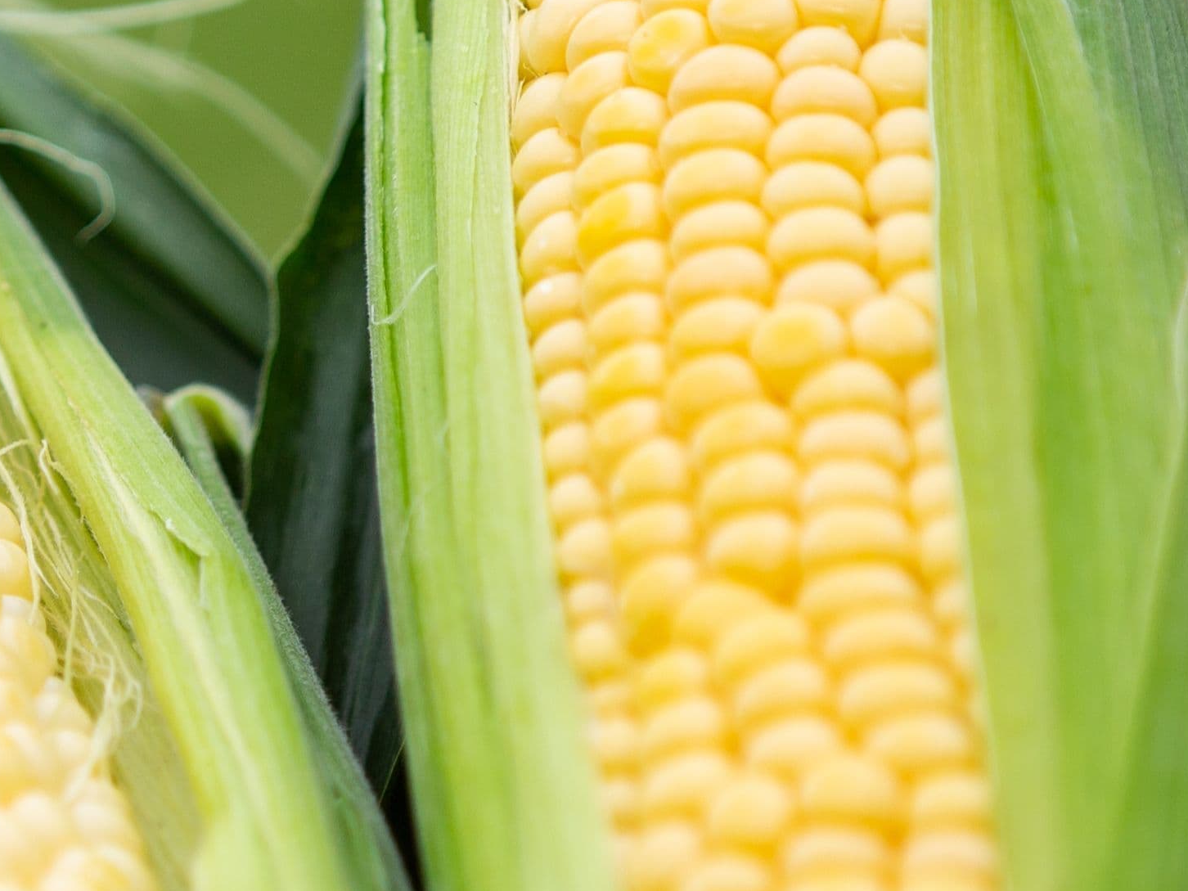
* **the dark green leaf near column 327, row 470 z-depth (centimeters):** 32.6
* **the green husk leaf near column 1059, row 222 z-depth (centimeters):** 26.4
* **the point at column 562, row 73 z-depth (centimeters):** 29.0
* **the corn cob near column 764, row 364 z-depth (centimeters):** 26.3
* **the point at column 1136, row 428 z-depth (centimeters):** 25.5
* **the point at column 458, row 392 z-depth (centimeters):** 27.5
